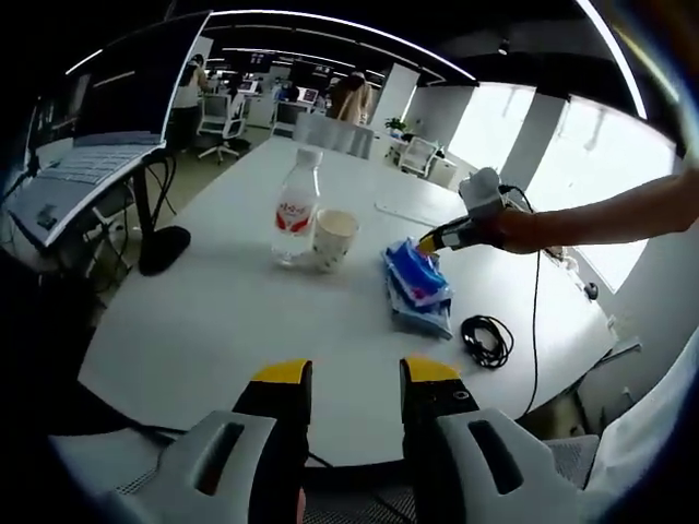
How wide does the paper cup measure? [cm] A rough figure will do. Answer: Looks like 5 centimetres.
How much length does the paper cup have? [cm] A rough figure will do. Answer: I'd say 10 centimetres.
